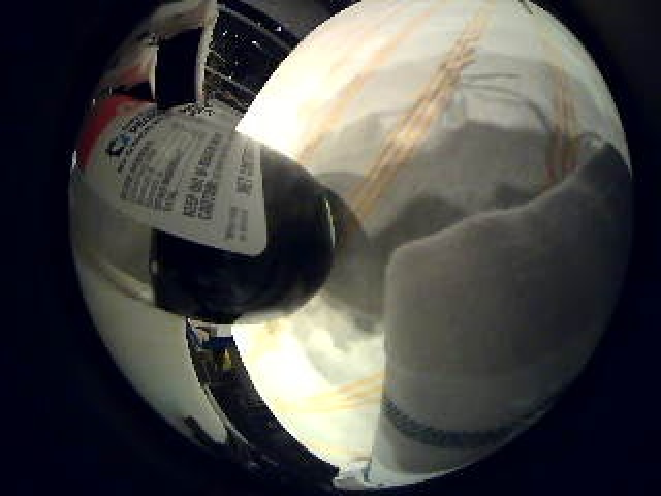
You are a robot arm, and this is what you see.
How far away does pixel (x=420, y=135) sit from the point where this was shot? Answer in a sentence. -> From the lens, pixel (x=420, y=135) is about 6.4 centimetres away.
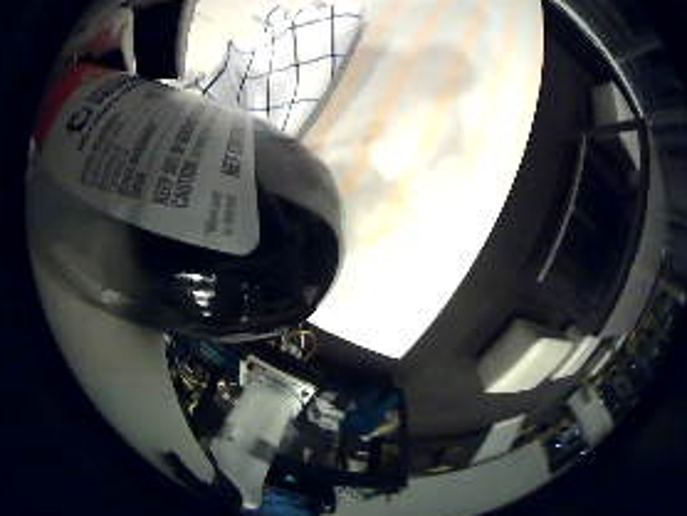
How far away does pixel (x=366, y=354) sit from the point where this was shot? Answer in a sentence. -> From the lens, pixel (x=366, y=354) is about 117.2 centimetres away.
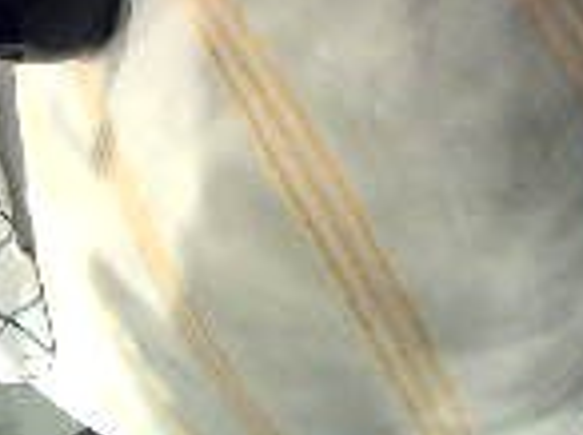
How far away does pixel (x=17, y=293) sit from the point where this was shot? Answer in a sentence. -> From the lens, pixel (x=17, y=293) is about 16.4 centimetres away.
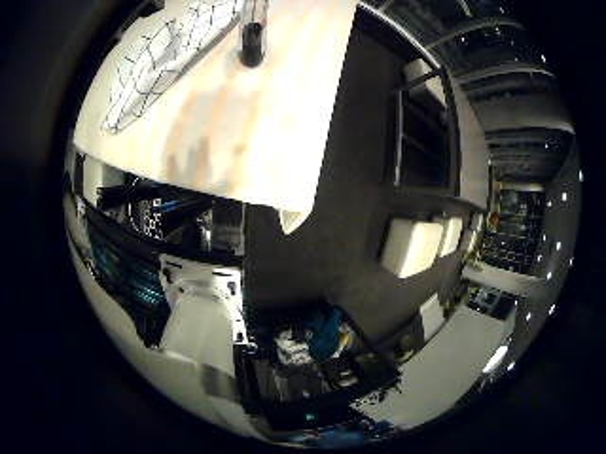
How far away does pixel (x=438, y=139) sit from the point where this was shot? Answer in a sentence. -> From the lens, pixel (x=438, y=139) is about 146.4 centimetres away.
